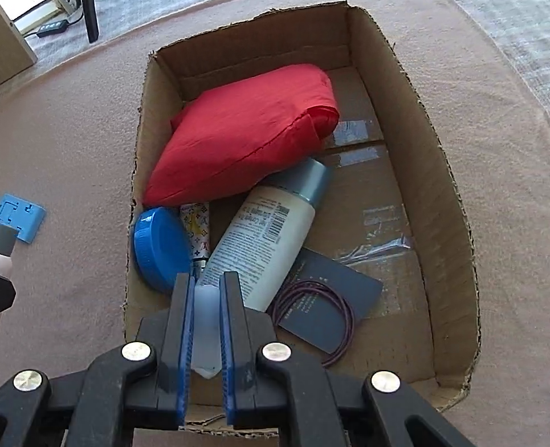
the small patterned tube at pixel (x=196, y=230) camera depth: 224 millimetres
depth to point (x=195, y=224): 225 millimetres
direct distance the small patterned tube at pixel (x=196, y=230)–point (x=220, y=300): 120 millimetres
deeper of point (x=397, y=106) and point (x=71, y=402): point (x=397, y=106)
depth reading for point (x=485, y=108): 240 millimetres
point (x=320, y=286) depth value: 201 millimetres
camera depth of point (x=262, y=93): 199 millimetres
